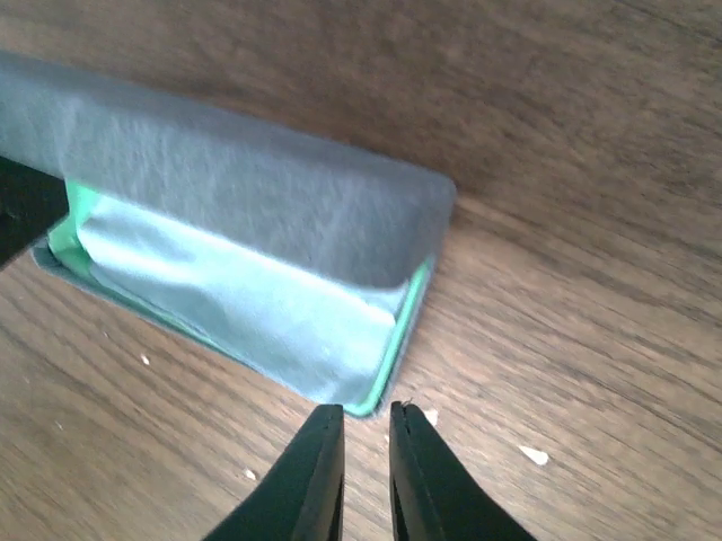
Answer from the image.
I'm wondering how far the spot at pixel [441, 451] is from the light blue cloth at pixel [248, 298]. Answer in m. -> 0.107 m.
How far from the camera would you say the spot at pixel [264, 56] is, in m? -> 0.157 m.
Measure the spot at pixel [264, 56] to the spot at pixel [292, 449], straight line. Answer in m. -> 0.138 m.
Which one's further back, the light blue cloth at pixel [248, 298] or the spot at pixel [292, 449]? -> The light blue cloth at pixel [248, 298].
I'm trying to tell which is farther from the camera, the spot at pixel [441, 451] or the spot at pixel [295, 325]. -> The spot at pixel [295, 325].
Find the depth of the spot at pixel [701, 460]. Answer in m. -> 0.134 m.
How far off is the spot at pixel [701, 460] from the spot at pixel [295, 325], in m? -> 0.135 m.
